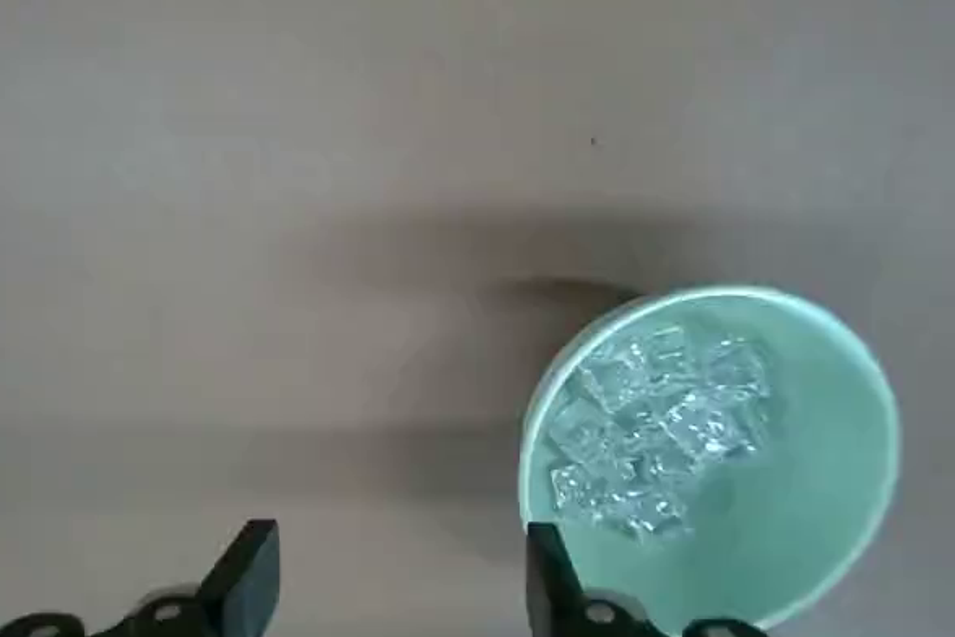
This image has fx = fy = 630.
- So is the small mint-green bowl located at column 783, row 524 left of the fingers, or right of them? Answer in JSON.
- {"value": "right"}
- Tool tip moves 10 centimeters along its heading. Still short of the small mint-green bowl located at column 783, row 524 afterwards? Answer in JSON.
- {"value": false}
